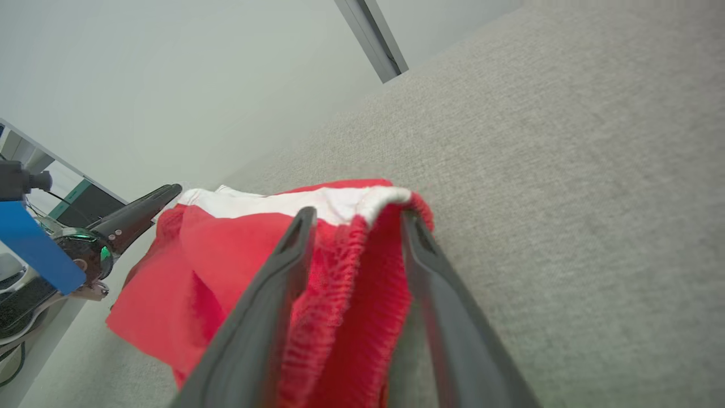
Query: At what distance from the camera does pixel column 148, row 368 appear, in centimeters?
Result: 20.4 centimeters
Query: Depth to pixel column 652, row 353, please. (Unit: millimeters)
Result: 74 millimeters
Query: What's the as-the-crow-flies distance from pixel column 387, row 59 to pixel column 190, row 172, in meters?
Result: 0.644 meters
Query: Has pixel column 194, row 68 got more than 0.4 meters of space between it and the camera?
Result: yes
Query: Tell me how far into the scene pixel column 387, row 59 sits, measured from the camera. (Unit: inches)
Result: 22.9 inches
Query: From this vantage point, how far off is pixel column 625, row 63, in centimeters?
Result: 14.1 centimeters
